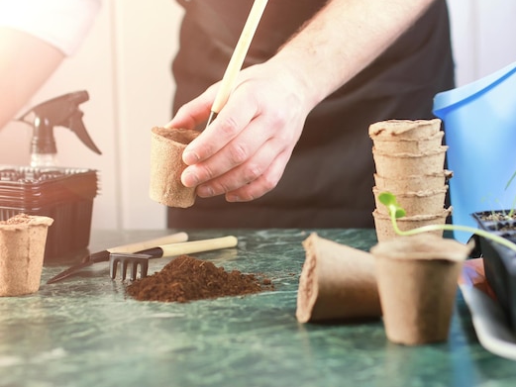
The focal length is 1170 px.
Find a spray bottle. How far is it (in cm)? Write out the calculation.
Location: (51, 120)
Opposite edges: (30, 164), (83, 90)
Span in the image = sqrt((83 - 30)^2 + (164 - 90)^2) = 91 px
True span ≈ 11.2 cm
Depth = focal length * true span / span in the image = 1170 * 11.2 / 91 = 144.0 cm
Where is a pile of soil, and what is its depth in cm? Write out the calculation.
Location: (195, 282)
Opposite edges: (127, 287), (270, 280)
Span in the image = sqrt((270 - 127)^2 + (287 - 280)^2) = 143 px
True span ≈ 13.9 cm
Depth = focal length * true span / span in the image = 1170 * 13.9 / 143 = 113.7 cm
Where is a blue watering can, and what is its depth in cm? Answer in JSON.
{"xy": [502, 130], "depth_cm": 123.0}
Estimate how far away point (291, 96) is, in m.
1.302
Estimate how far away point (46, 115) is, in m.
1.432
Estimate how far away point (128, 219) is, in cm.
174.8
